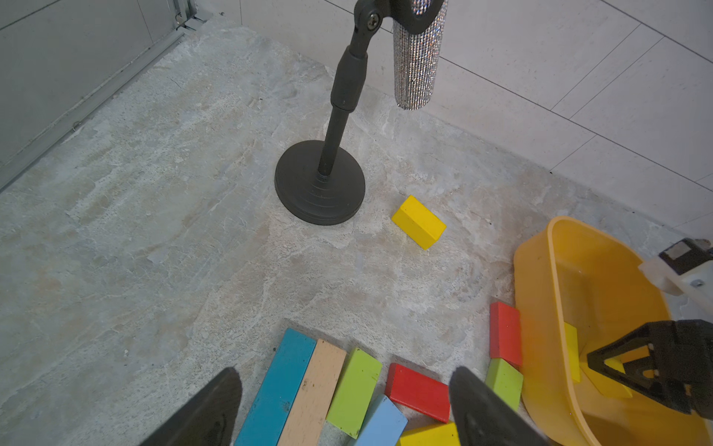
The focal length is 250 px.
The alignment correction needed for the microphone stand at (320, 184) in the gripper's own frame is 0.030 m to the left and 0.004 m up.
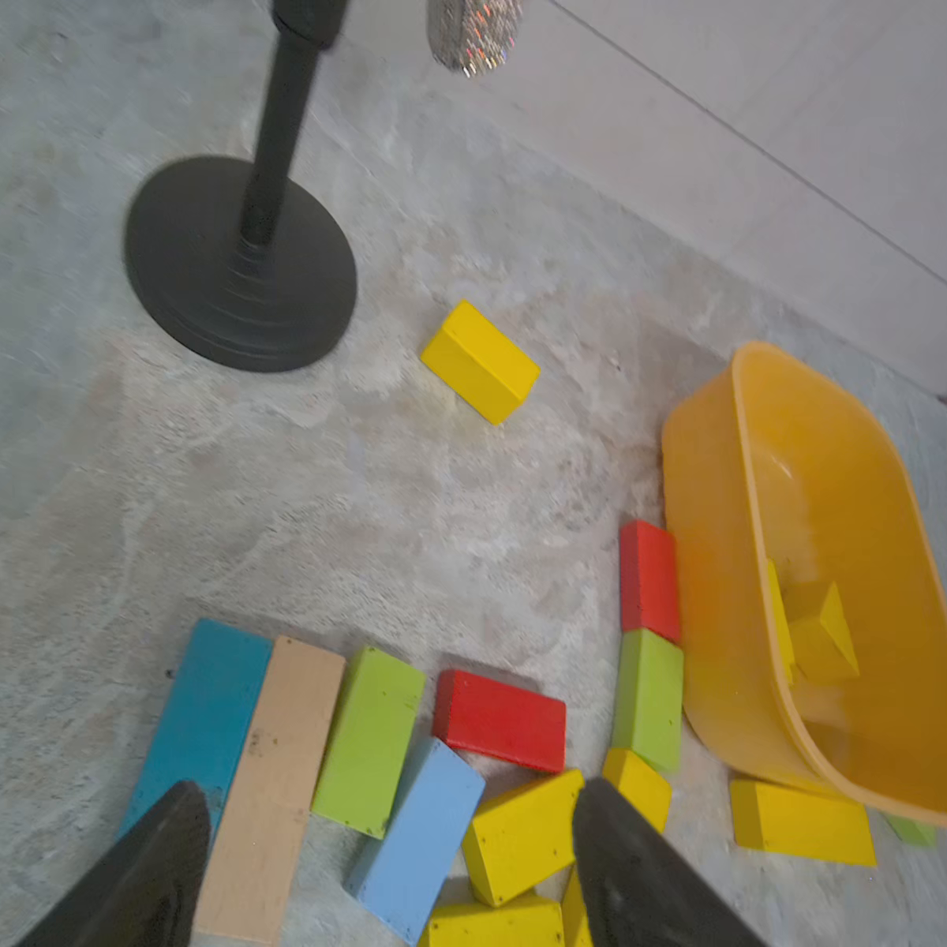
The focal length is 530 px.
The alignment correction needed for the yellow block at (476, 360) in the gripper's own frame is 0.041 m to the right and 0.023 m up.
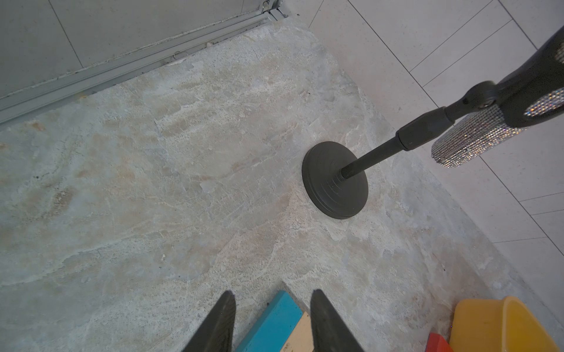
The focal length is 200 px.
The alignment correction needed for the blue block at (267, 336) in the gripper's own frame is 0.006 m to the left and 0.114 m down.
